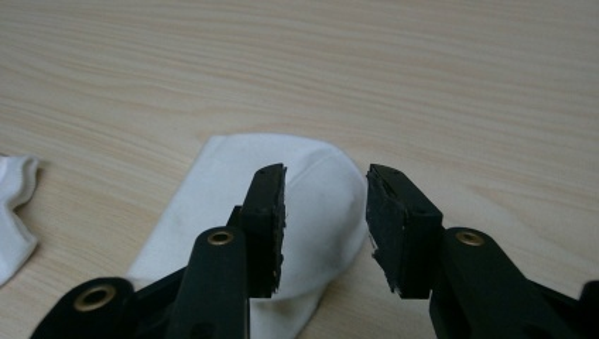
What's the depth to the folded sock @ column 233, row 191 in cm?
Answer: approximately 16.2cm
What's the depth to the point at column 554, row 43 in cm?
Answer: approximately 21.2cm
What's the depth to the point at column 52, row 58 in cm?
Answer: approximately 23.8cm
